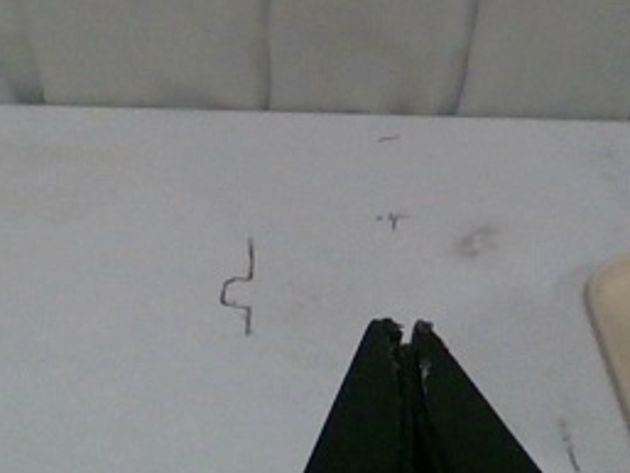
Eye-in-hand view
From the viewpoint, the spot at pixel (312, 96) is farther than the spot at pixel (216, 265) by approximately 4.1 in.
